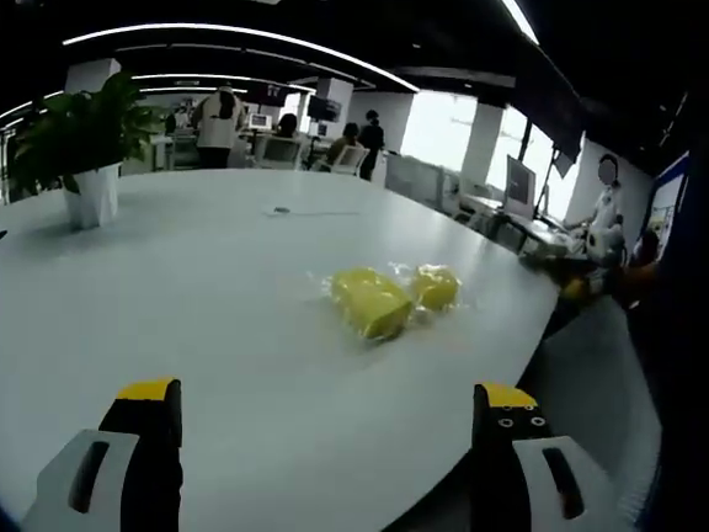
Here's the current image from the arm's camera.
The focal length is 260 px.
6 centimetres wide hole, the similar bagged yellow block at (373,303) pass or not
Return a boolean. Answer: false
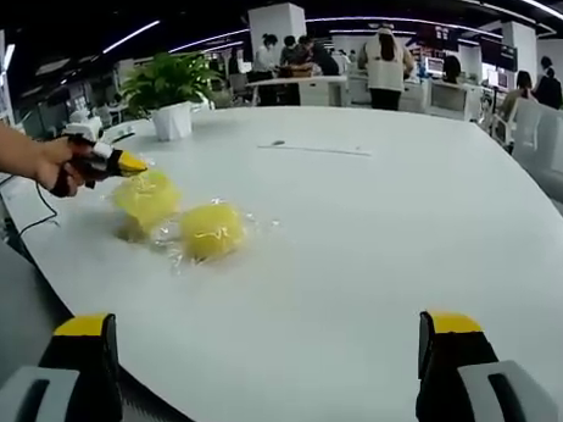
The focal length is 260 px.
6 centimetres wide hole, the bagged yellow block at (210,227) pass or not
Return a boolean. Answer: false
